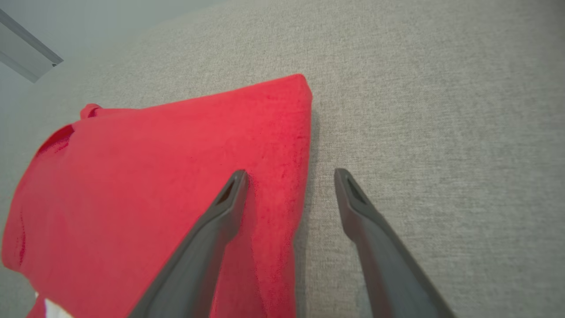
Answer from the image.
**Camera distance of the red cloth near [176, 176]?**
Looks like 140 mm.

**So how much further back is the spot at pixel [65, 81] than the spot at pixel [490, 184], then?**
It's 216 mm farther away.

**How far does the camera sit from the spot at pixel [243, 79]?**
Maybe 188 mm.

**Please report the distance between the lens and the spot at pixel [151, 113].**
The camera is 175 mm from the spot at pixel [151, 113].

